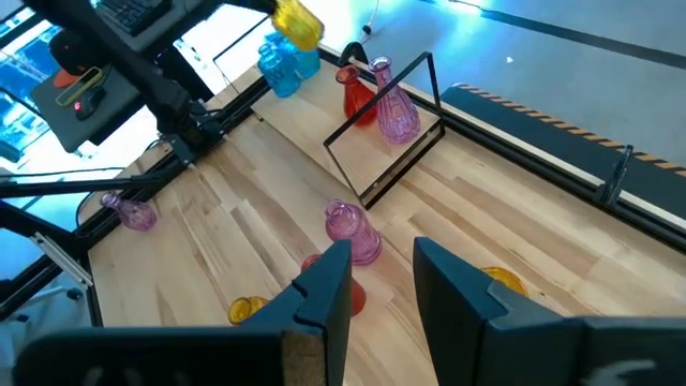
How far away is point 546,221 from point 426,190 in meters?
0.182

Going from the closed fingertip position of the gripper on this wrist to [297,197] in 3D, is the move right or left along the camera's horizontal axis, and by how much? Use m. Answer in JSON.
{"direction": "left", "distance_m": 0.113}

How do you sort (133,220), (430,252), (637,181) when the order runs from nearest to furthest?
(430,252)
(133,220)
(637,181)

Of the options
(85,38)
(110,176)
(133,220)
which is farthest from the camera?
(110,176)

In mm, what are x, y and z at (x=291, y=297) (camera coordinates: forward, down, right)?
(68, 20, -12)

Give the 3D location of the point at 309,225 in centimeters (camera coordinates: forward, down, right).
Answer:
(62.3, 5.8, -7.5)

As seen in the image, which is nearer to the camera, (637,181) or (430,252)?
(430,252)

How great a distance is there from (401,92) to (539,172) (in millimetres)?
241

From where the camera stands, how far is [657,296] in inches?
15.72

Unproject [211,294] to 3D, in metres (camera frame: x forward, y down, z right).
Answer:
(0.613, 0.179, -0.246)

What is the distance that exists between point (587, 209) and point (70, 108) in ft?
4.475

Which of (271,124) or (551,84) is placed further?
(551,84)

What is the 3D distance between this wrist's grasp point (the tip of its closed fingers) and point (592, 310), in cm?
43.1

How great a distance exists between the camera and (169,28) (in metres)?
1.015

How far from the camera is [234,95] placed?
924mm

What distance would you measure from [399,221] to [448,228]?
80 mm

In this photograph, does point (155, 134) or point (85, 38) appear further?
point (155, 134)

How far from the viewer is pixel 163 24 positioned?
102.1cm

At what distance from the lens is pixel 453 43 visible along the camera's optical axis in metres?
2.076

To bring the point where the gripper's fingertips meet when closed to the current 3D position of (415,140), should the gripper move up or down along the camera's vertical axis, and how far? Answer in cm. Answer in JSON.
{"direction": "up", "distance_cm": 10.6}

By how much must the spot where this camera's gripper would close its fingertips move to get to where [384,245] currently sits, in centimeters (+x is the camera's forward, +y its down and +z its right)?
(44.5, 6.4, 4.2)

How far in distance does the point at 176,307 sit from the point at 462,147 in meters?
0.583

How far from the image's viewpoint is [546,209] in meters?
0.496

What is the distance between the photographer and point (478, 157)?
1.903 ft

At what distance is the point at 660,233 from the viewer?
422 mm

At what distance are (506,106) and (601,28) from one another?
67.9 centimetres

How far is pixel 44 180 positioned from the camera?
685 mm
